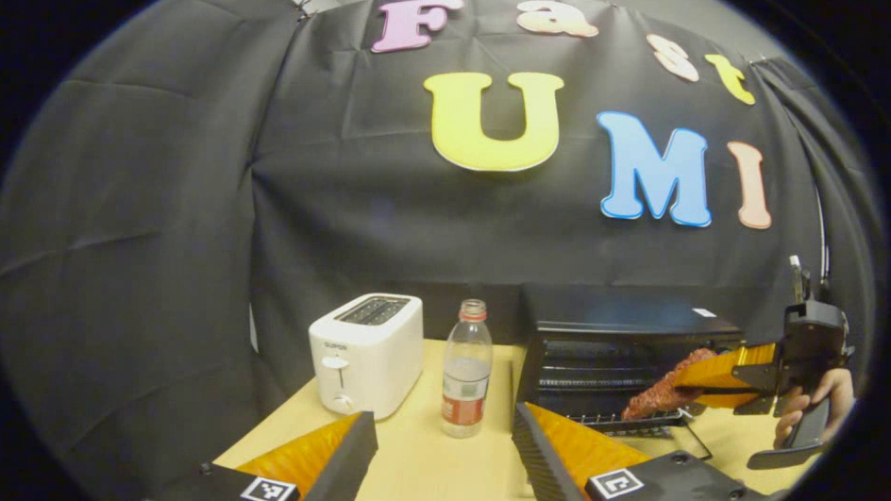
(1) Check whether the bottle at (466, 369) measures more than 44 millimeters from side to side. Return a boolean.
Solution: true
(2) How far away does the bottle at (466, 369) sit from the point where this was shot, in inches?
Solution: roughly 14.5 inches
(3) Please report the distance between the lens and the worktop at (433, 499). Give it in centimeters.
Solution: roughly 27.0 centimeters
